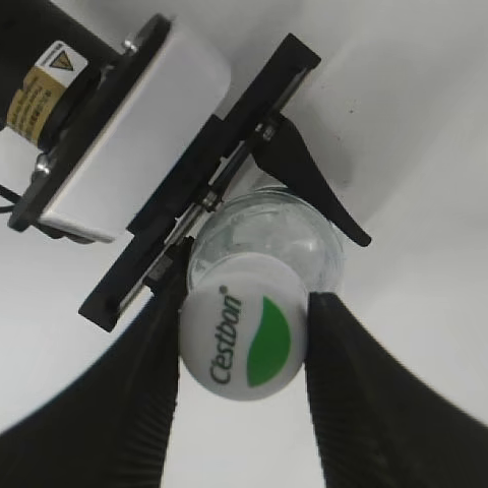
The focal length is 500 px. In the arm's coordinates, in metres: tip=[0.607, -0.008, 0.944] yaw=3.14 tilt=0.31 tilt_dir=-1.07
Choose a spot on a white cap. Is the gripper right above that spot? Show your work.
White cap: pixel (244, 341)
Where the gripper would land: (244, 329)
Offset right in the picture ~ 0.003 m
Offset up in the picture ~ 0.005 m, ignoring height (the point only appears below the landing spot because of the viewpoint)
Picture right, in the arm's axes = (cos(yaw), sin(yaw)) = (cos(3.14), sin(3.14)) = (-1.000, 0.002)
Picture up, in the arm's axes = (-sin(yaw), cos(yaw)) = (-0.002, -1.000)
Move = offset right * picture right + offset up * picture up = 0.003 * (-1.000, 0.002) + 0.005 * (-0.002, -1.000) = (-0.003, -0.005) m
Target = tip + move = (0.607, -0.008) + (-0.003, -0.005) = (0.604, -0.013) m
Distance to move = sqrt((-0.003)**2 + (-0.005)**2) = 0.006 m
Lined up (within 0.02 m)? 0.006 < 0.02, so yes
